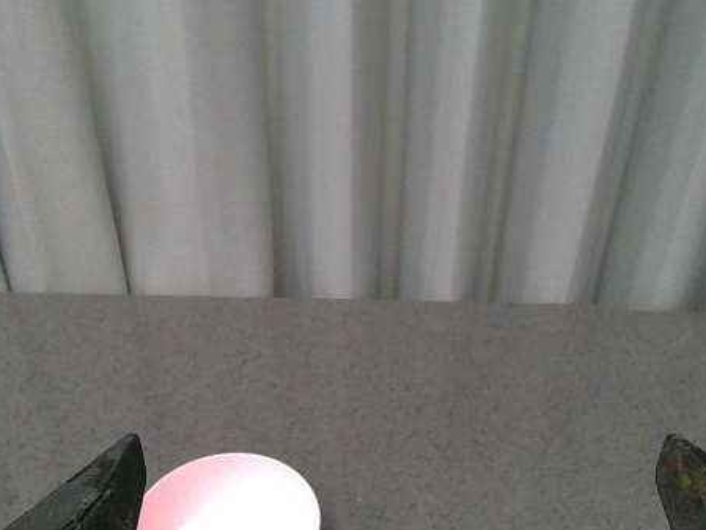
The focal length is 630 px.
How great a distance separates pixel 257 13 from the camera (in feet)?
2.00

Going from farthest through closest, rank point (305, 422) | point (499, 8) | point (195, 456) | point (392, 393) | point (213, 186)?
point (213, 186)
point (499, 8)
point (392, 393)
point (305, 422)
point (195, 456)

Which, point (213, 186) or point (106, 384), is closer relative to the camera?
point (106, 384)

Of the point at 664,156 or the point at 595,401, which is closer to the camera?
the point at 595,401

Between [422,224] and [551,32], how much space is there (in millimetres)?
233

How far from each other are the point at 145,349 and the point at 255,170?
22.0cm

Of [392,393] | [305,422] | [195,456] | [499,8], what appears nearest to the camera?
[195,456]

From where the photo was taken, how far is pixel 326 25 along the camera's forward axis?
609mm

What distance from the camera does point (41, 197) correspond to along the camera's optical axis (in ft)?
2.17

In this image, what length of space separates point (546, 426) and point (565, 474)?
5.7 centimetres

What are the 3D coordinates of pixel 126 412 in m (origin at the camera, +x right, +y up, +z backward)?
(-0.202, -0.132, -0.545)

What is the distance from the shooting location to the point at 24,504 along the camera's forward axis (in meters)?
0.45

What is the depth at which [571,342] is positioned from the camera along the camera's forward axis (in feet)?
2.18

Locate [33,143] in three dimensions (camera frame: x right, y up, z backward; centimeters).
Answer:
(-32.1, 12.2, -62.9)

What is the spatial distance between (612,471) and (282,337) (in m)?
0.34

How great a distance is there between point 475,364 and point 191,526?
32.0 cm

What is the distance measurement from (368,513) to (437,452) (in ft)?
0.29

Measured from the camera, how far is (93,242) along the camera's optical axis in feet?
2.29

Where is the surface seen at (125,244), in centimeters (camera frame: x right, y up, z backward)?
(-26.4, 2.3, -72.1)

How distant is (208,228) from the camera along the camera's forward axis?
688 mm

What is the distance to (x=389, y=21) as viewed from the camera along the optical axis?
63.4cm

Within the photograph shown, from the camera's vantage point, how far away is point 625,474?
1.602 ft

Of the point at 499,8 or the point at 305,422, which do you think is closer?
the point at 305,422
